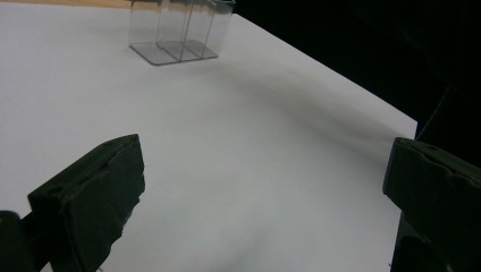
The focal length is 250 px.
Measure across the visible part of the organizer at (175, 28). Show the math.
True size ~ 13.3 cm
Opposite edges: (129, 32), (225, 32)
Apparent size = 225 - 129 = 96 px
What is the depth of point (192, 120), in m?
0.256
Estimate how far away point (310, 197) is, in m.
0.231
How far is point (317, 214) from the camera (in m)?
0.218
